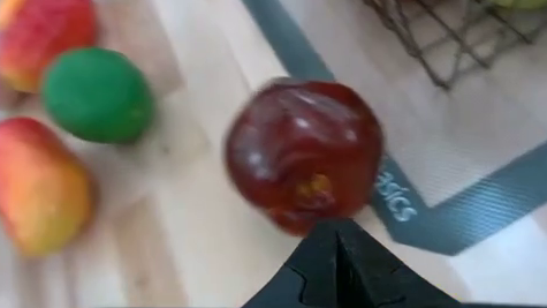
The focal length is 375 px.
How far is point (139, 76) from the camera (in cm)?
26.4
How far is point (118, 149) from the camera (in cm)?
28.9
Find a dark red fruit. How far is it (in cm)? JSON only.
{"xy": [304, 158], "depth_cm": 15.8}
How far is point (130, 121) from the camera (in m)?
0.253
